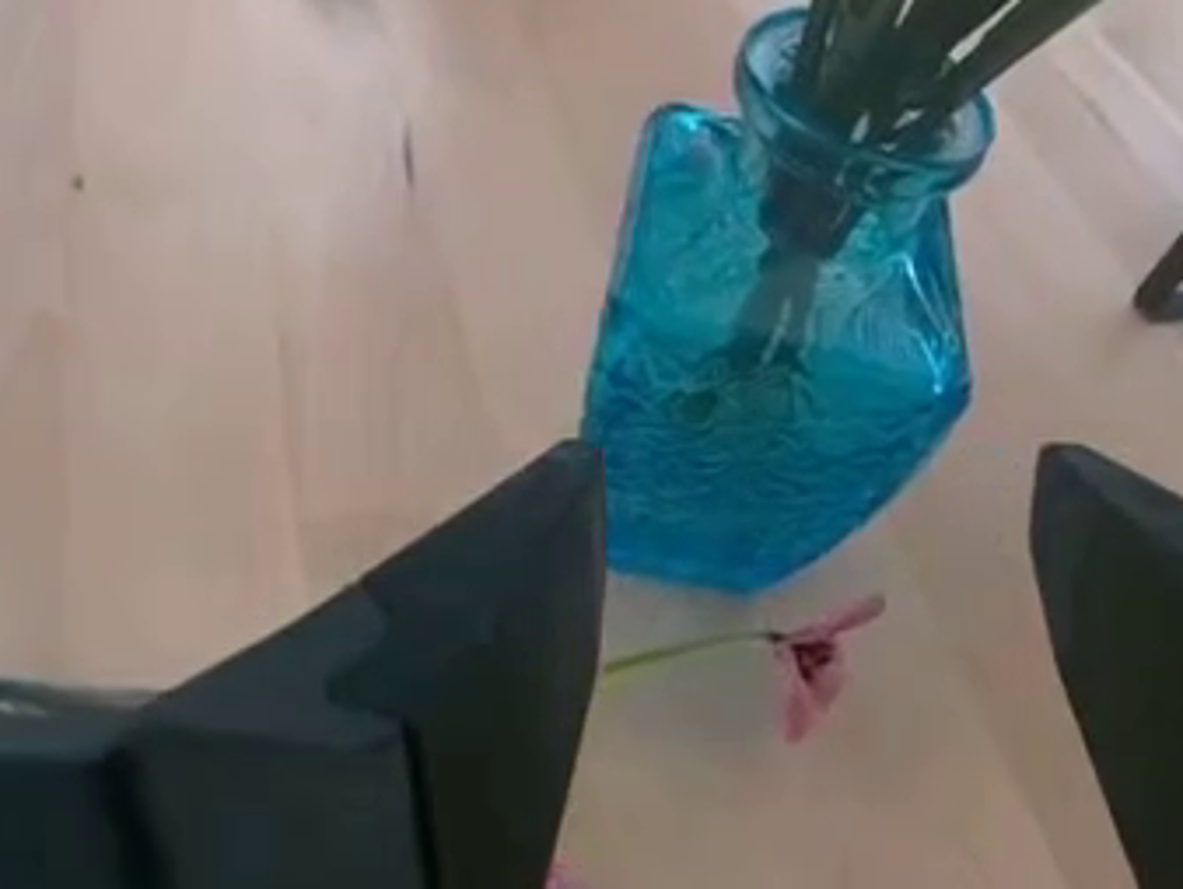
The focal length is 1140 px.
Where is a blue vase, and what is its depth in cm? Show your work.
Location: (782, 379)
Endpoints: (615, 271), (964, 346)
Size in the image = sqrt((964 - 615)**2 + (346 - 271)**2) = 357 px
Physical size ~ 6.5 cm
Depth = focal length * physical size / size in the image = 1140 * 6.5 / 357 = 20.8 cm
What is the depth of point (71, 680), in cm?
21.3
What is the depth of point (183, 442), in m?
0.255
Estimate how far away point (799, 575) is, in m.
0.274
